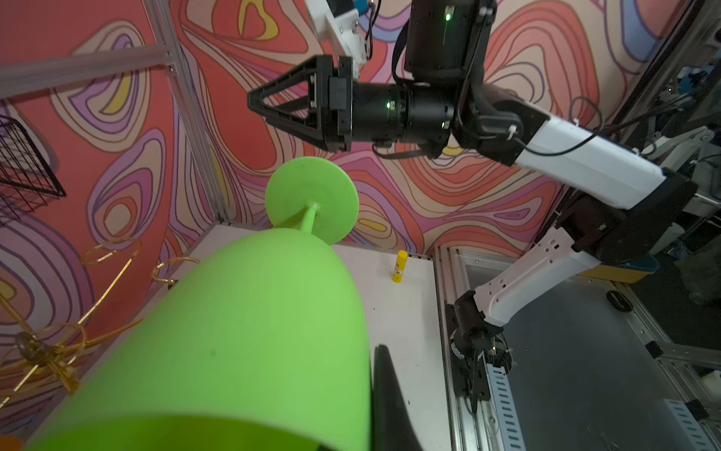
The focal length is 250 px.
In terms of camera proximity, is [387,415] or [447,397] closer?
[387,415]

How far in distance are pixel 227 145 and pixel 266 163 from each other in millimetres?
119

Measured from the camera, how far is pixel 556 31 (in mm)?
478

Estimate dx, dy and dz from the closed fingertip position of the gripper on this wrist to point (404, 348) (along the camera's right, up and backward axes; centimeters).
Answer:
(9.5, -21.8, -47.7)

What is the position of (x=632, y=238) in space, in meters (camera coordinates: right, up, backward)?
(0.347, -0.020, -0.324)

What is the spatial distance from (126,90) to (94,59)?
9.1 cm

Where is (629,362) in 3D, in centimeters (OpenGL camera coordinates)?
(62.4, -30.7, -58.9)

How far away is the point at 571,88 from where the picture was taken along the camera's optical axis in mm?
531

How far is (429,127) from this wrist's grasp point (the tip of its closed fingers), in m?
0.233

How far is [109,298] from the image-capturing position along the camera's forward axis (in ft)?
1.812

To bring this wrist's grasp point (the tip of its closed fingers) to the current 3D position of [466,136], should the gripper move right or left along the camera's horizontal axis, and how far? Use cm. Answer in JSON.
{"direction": "right", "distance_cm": 10.8}

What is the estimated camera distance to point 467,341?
51.1cm

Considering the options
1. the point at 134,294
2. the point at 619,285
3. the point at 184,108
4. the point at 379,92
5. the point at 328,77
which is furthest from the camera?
the point at 619,285

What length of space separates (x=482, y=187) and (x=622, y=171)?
39.0 cm

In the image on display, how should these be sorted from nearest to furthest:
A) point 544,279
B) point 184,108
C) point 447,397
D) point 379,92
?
point 379,92 < point 544,279 < point 447,397 < point 184,108

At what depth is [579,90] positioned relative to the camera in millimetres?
531

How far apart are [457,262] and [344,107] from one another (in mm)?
662

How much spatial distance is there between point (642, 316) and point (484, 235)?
0.444m

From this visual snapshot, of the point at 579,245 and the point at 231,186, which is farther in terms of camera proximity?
the point at 231,186

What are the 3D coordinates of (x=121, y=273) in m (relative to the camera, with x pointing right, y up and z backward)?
(-0.548, -0.110, -0.570)

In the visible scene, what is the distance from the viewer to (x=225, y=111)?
0.667m

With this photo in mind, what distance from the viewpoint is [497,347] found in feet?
1.912

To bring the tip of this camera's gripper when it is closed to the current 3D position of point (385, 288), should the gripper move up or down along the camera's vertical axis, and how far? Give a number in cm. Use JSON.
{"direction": "down", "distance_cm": 11.9}

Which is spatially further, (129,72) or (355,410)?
(129,72)

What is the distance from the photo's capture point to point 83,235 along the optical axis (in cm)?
49.3

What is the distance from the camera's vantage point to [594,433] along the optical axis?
0.480 m

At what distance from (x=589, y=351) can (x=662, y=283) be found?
0.340 meters
